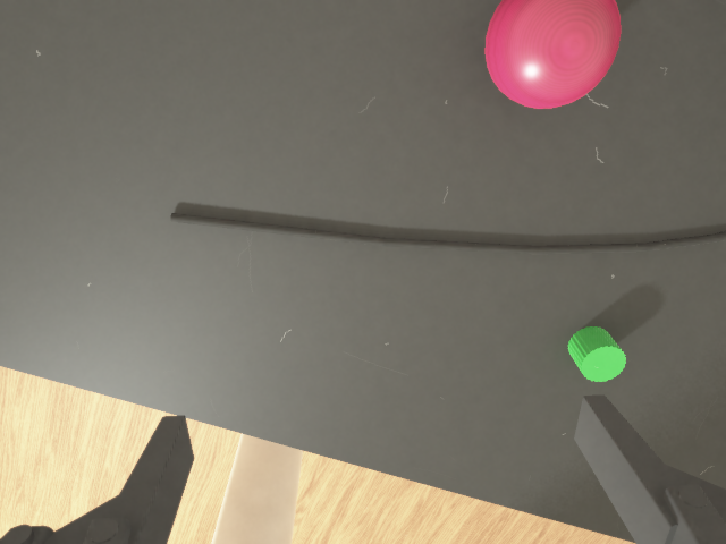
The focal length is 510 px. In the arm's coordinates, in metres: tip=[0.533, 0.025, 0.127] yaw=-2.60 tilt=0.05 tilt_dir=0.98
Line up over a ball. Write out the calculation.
Ball: pixel (551, 49)
Spot straight below the gripper: (374, 257)
Offset right in the picture ≈ 0.049 m
Offset up in the picture ≈ 0.082 m
Picture right, in the arm's axes = (cos(yaw), sin(yaw)) = (cos(-2.60), sin(-2.60)) = (-0.857, -0.516)
Picture up, in the arm's axes = (-sin(yaw), cos(yaw)) = (0.516, -0.857)
Move = offset right × picture right + offset up × picture up = 0.049 × (-0.857, -0.516) + 0.082 × (0.516, -0.857) = (0.000, -0.096) m
Target = tip + move = (0.533, 0.025) + (0.000, -0.096) = (0.533, -0.071) m
Length of the move = √(0.000² + (-0.096)²) = 0.096 m
Lined up before the move (within 0.02 m)? 0.096 ≥ 0.02, so no
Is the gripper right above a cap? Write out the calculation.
Cap: pixel (597, 354)
Spot straight below the gripper: (374, 257)
Offset right in the picture ≈ 0.096 m
Offset up in the picture ≈ -0.042 m
Picture right, in the arm's axes = (cos(yaw), sin(yaw)) = (cos(-2.60), sin(-2.60)) = (-0.857, -0.516)
Picture up, in the arm's axes = (-sin(yaw), cos(yaw)) = (0.516, -0.857)
Move = offset right × picture right + offset up × picture up = 0.096 × (-0.857, -0.516) + (-0.042) × (0.516, -0.857) = (-0.104, -0.014) m
Target = tip + move = (0.533, 0.025) + (-0.104, -0.014) = (0.429, 0.011) m
Length of the move = √((-0.104)² + (-0.014)²) = 0.105 m
Lined up (within 0.02 m)? 0.105 ≥ 0.02, so no
